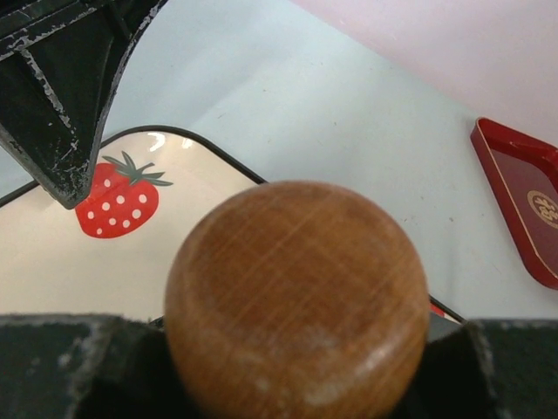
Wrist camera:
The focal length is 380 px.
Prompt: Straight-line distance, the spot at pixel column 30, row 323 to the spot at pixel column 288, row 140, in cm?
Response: About 29.8 cm

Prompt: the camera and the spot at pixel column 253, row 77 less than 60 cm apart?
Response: Yes

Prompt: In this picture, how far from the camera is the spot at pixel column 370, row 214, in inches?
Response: About 3.0 in

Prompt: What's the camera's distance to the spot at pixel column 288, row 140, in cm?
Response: About 32.9 cm

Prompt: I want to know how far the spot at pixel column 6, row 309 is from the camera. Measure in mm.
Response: About 181 mm

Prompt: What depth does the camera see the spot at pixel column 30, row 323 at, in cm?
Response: About 4.2 cm

